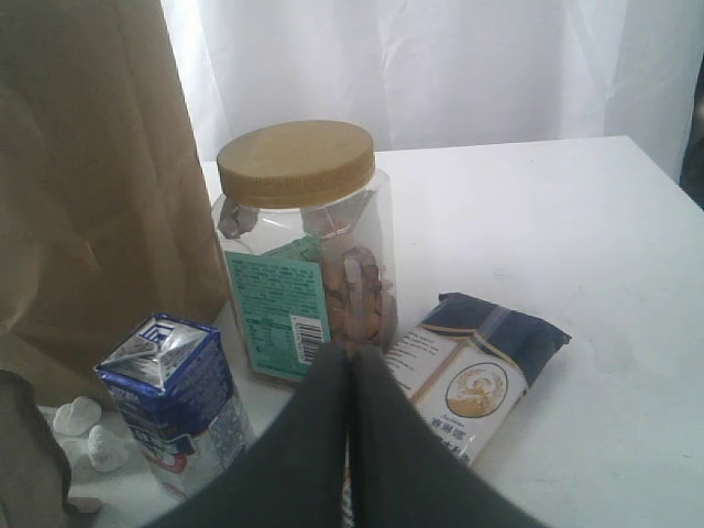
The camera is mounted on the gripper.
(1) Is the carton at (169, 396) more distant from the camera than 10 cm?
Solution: Yep
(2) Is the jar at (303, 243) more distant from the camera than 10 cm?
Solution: Yep
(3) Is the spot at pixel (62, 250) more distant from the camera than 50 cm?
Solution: Nope
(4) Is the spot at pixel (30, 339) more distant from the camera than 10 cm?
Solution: Yep
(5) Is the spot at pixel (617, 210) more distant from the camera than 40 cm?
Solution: Yep
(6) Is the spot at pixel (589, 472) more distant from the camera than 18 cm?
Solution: Yep
